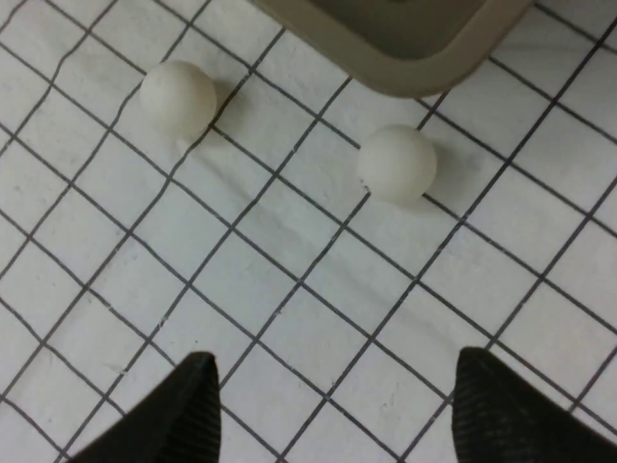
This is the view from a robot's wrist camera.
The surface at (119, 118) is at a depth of 34.2 centimeters.
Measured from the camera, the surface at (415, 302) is 30.3 centimeters away.
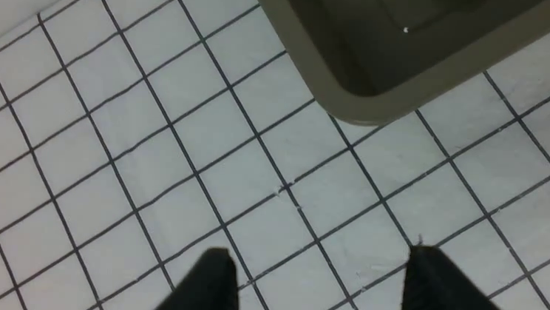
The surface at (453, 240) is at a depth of 39.3 centimeters.
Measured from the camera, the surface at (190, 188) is 44.1 centimeters away.
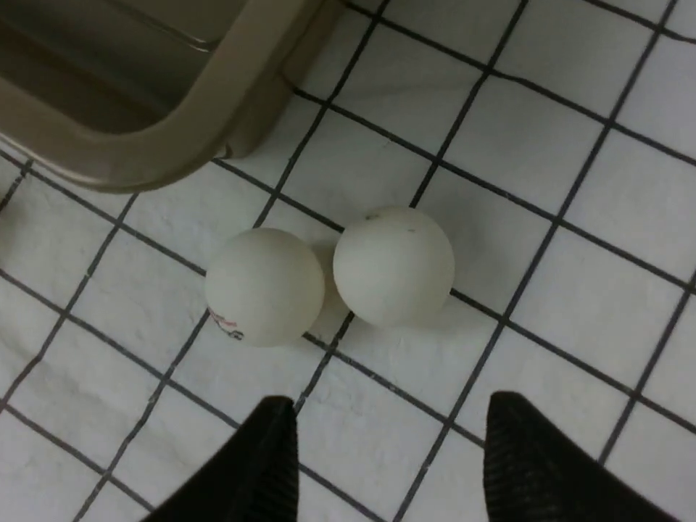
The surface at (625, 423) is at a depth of 21.4 centimeters.
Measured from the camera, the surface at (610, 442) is 21.4 centimeters away.
